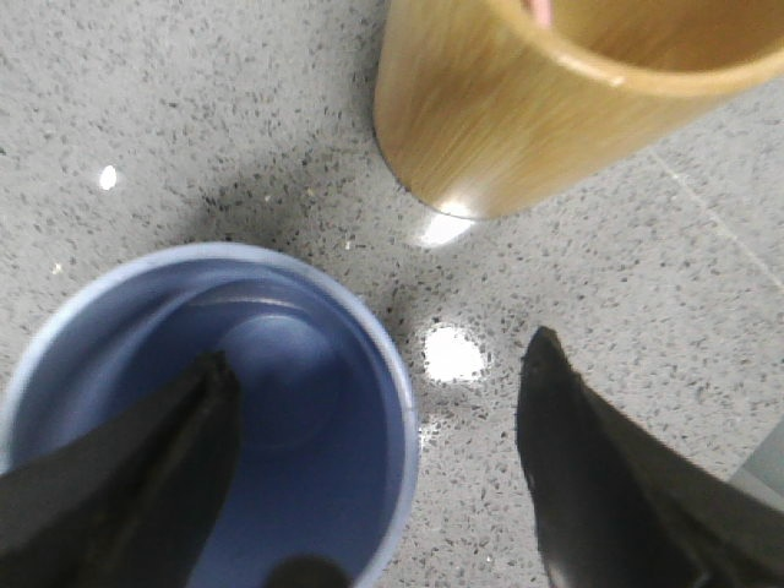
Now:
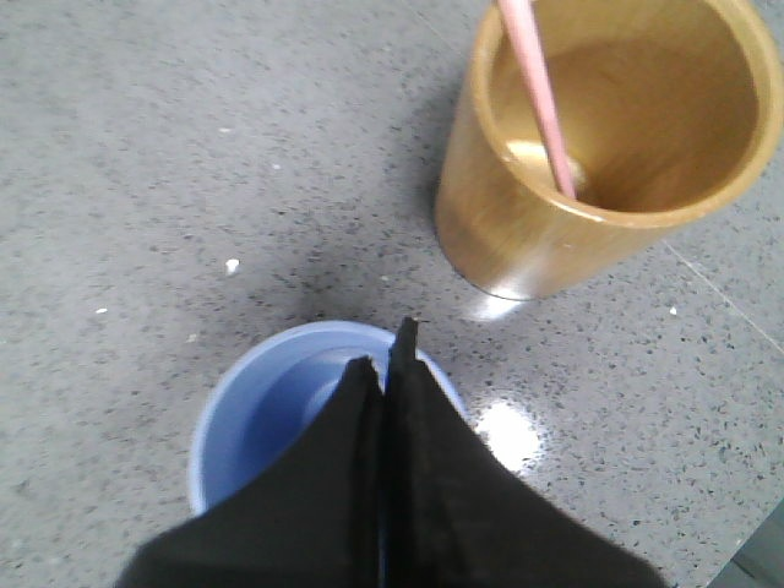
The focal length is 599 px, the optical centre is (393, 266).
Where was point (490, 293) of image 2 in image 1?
[440, 211]
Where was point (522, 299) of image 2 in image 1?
[479, 218]
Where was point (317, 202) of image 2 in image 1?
[222, 92]
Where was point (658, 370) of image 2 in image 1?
[633, 301]
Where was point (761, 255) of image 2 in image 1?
[755, 166]
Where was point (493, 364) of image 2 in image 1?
[442, 297]
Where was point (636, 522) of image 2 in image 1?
hidden
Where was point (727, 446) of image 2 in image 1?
[704, 386]
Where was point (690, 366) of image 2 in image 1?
[669, 296]
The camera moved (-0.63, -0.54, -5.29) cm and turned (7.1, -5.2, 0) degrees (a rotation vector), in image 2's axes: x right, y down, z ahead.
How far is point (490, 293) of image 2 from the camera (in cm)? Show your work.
Same point in image 1: (440, 211)
Lens distortion: small
Corrected for the turn = (440, 211) rotated by (-7.1, 5.2, 0) degrees = (495, 285)
Parallax in y = 285 − 293 = -8 px, too small to triangulate
Depth by eye ≈ 27.5 cm
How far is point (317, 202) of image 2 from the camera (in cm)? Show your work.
Same point in image 1: (222, 92)
Lens distortion: small
Corrected for the turn = (222, 92) rotated by (-7.1, 5.2, 0) degrees = (283, 173)
Parallax in x = 283 − 317 = -34 px
Pixels from centre = 283 − 393 = -110 px
Depth = (focal length × move right − pixels from centre × move ahead) / parallax = (599 × (-0.63) − (-110) × (-5.29)) / (-34) = (-377.37 − 581.9) / (-34) = -959.27 / (-34) = 28.2 cm
